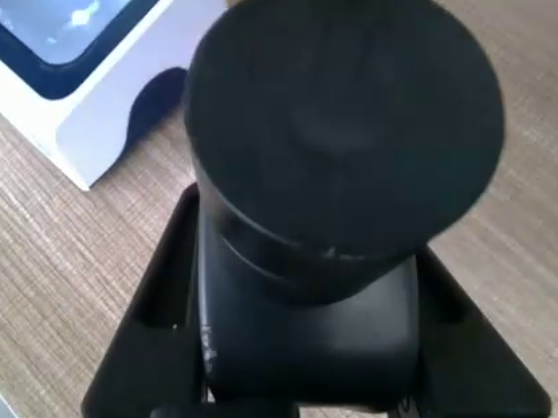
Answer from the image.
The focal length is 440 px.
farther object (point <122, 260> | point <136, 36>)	point <122, 260>
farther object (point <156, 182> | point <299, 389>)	point <156, 182>
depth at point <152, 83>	19 cm
